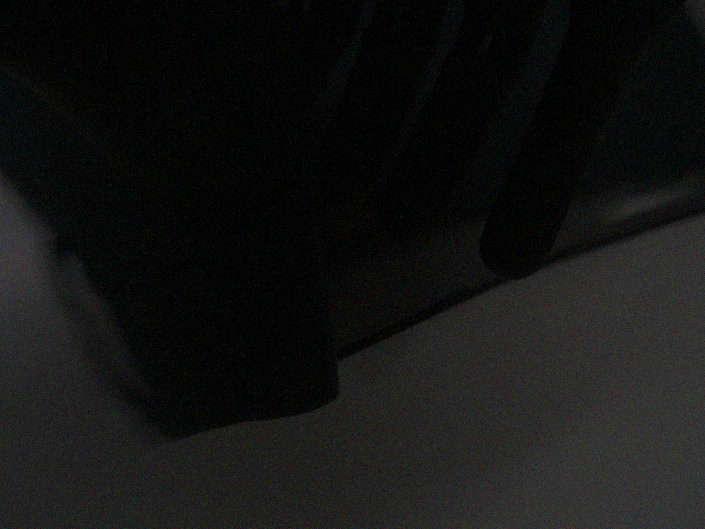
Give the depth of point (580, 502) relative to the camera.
About 22.5 cm.
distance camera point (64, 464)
About 16.4 cm.
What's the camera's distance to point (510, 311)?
About 23.9 cm.
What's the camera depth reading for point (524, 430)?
About 22.5 cm.
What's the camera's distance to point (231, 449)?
About 18.1 cm.
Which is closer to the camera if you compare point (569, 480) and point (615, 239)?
Point (569, 480).
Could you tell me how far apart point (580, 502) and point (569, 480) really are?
About 0.9 cm.
